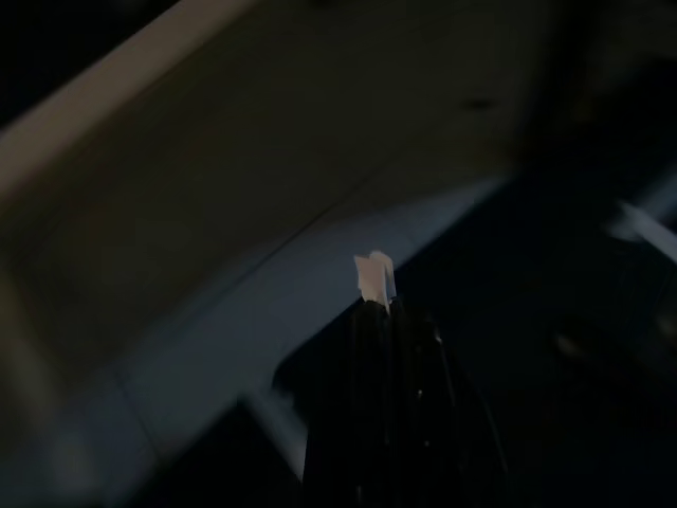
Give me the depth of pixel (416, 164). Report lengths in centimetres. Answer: That's 83.9cm.
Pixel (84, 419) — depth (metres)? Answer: I'd say 0.775m.
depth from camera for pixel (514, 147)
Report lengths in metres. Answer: Pixel (514, 147) sits about 0.781m away.
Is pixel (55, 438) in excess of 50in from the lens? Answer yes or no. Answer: no
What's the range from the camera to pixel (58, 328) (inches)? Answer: The camera is 32.7in from pixel (58, 328).
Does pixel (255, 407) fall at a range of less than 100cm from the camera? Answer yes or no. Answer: yes
